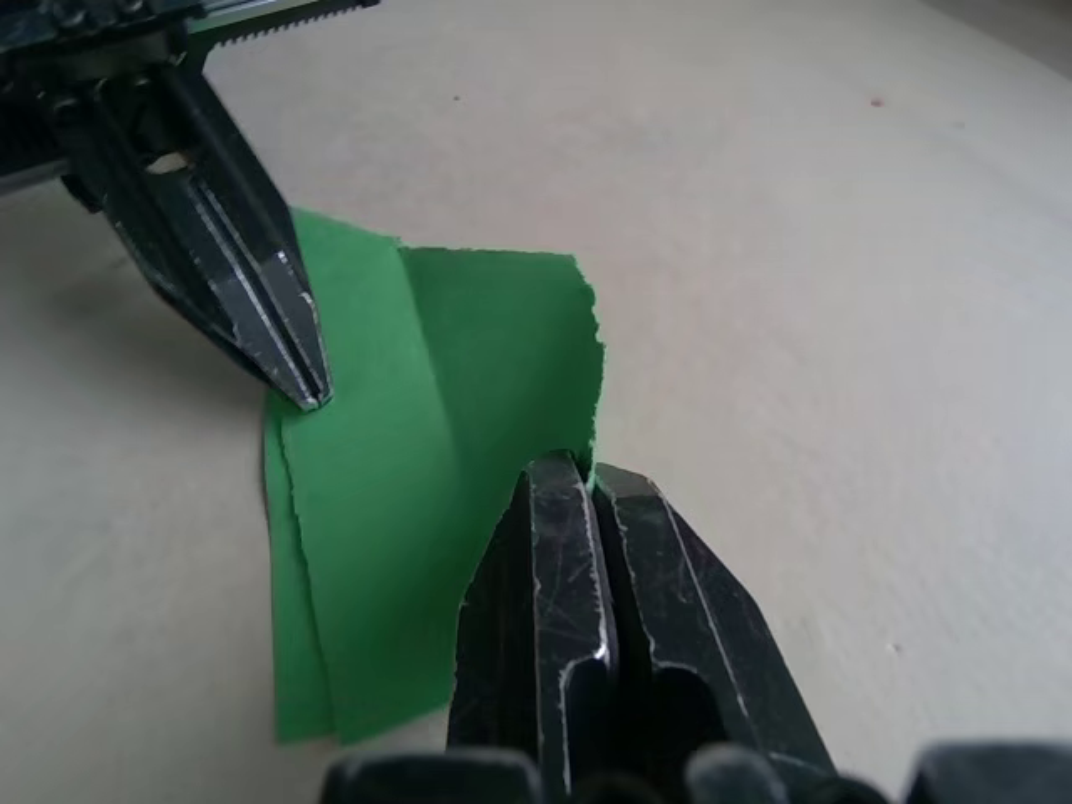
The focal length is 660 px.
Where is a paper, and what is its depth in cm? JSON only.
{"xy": [466, 352], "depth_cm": 14.1}
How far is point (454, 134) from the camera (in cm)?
20.2
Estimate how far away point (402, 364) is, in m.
0.15
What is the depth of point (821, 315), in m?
0.15
